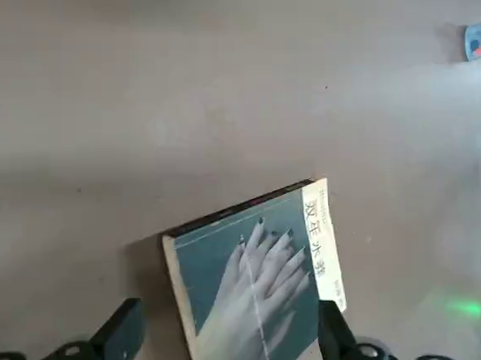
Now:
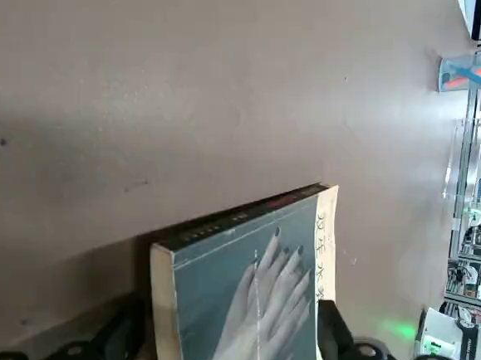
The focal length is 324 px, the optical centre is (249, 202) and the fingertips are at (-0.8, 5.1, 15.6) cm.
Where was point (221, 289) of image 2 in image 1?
[214, 261]
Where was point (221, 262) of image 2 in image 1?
[212, 243]
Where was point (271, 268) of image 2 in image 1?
[259, 246]
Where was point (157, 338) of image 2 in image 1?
[176, 295]
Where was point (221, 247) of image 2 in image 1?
[210, 234]
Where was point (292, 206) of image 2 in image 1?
[273, 200]
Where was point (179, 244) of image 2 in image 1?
[179, 233]
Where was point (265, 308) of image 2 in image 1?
[258, 275]
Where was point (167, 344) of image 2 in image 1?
[181, 298]
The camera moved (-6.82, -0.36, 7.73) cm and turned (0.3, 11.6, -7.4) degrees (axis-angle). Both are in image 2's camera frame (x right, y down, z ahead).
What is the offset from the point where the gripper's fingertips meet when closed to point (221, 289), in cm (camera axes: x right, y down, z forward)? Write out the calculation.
Match in image 1: (214, 261)
Lens distortion: small
With the camera's turn undone = (214, 261) rotated by (-0.3, -11.6, 7.4) degrees = (137, 256)
Shift in x = 137 - 221 = -84 px
Pixels from centre = 137 - 249 = -112 px
Depth = (focal length * move right - pixels from centre * move ahead) / shift = (324 * (-6.82) - (-112) * 7.73) / (-84) = (-2209.68 - (-865.76)) / (-84) = -1343.92 / (-84) = 16.0 cm
Right of the camera = (x - centre x) * depth / focal length = (221 - 249) * 16.0 / 324 = -1.4 cm
Down from the camera = (y - centre y) * depth / focal length = (289 - 202) * 16.0 / 324 = 4.3 cm
Offset = (right, down, depth) - fingertips = (-1.4, 4.3, 16.0) - (-0.8, 5.1, 15.6) = (-0.6, -0.8, 0.4) cm
Is that point where the fingertips would close? yes
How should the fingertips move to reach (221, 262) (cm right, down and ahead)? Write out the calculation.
Match in image 1: (212, 243)
Lens distortion: small
With the camera's turn undone = (212, 243) rotated by (-0.3, -11.6, 7.4) degrees = (138, 237)
Shift in x = 138 - 221 = -83 px
Pixels from centre = 138 - 249 = -111 px
Depth = (focal length * move right - pixels from centre * move ahead) / shift = (324 * (-6.82) - (-111) * 7.73) / (-83) = (-2209.68 - (-858.03)) / (-83) = -1351.65 / (-83) = 16.3 cm
Right of the camera = (x - centre x) * depth / focal length = (221 - 249) * 16.3 / 324 = -1.4 cm
Down from the camera = (y - centre y) * depth / focal length = (262 - 202) * 16.3 / 324 = 3.0 cm
Offset = (right, down, depth) - fingertips = (-1.4, 3.0, 16.3) - (-0.8, 5.1, 15.6) = (-0.6, -2.1, 0.7) cm
Is that point where the fingertips would close? no
